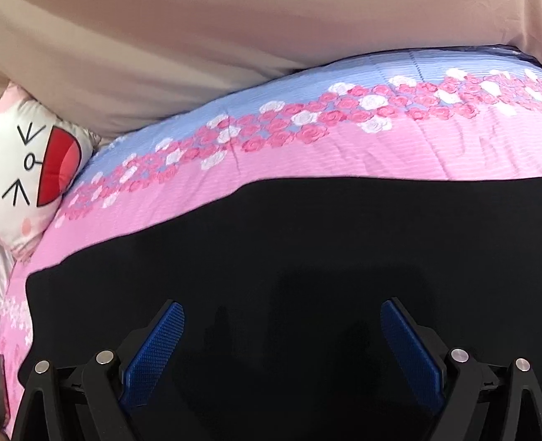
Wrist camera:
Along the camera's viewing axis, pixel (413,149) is 204 mm out.
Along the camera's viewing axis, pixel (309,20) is 261 mm out.
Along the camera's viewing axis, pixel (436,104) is 235 mm out.
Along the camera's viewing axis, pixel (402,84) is 281 mm out.
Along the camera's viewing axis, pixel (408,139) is 214 mm out.
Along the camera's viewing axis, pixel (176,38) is 292 mm out.
